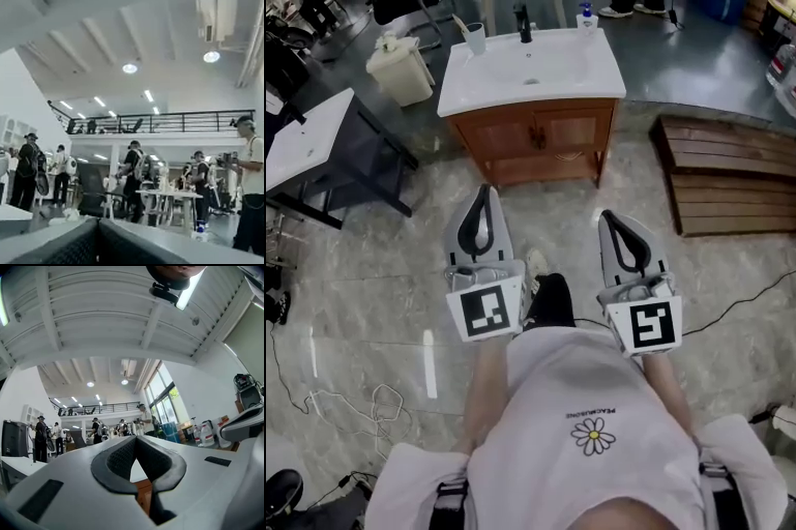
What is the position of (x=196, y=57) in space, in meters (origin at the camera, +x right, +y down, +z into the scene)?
(2.380, -2.658, 6.413)

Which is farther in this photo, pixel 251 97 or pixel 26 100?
pixel 251 97

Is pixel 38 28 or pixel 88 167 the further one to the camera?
pixel 88 167

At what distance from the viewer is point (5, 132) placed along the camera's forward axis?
321.2cm

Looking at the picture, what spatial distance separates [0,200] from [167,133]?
213.62 inches

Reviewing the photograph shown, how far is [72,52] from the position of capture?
6428 millimetres

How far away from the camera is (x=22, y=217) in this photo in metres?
1.03

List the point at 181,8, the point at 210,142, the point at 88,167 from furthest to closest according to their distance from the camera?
the point at 210,142
the point at 181,8
the point at 88,167

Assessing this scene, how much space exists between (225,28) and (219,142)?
3.25 m

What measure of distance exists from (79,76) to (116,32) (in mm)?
2906

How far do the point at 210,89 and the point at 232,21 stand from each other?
8.229 ft

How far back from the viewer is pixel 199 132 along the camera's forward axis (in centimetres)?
578.0

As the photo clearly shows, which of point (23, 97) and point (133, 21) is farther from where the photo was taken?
point (133, 21)

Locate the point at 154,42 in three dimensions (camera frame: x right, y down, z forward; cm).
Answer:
(83.5, -306.2, 599.8)

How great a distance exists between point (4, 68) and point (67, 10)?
2.64m

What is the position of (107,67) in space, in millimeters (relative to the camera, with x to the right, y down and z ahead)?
(-1026, -2757, 7583)

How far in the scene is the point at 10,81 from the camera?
3.39 m

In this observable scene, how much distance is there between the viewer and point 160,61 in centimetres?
696.0

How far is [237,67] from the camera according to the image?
6140mm

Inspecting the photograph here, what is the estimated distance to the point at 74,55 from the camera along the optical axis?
6.56 meters

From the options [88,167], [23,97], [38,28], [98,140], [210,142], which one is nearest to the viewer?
[38,28]

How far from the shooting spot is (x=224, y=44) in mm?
5285

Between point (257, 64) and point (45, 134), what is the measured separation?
6.63 m
